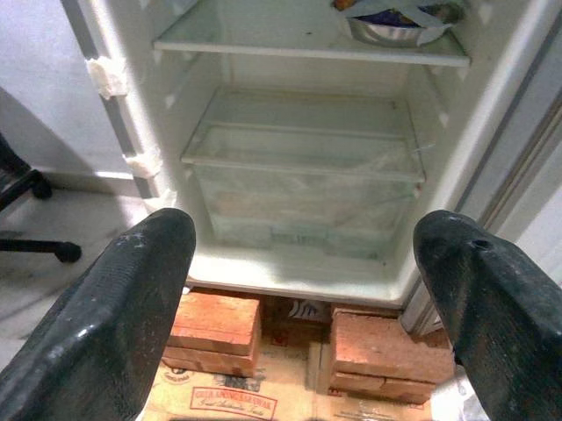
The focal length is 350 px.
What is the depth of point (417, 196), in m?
0.559
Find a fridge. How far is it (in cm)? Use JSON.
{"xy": [266, 120], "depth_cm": 66.3}
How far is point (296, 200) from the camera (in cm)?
60.9
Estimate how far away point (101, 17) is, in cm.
34.1
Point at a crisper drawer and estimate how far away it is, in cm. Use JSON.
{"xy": [342, 215], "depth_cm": 62.4}
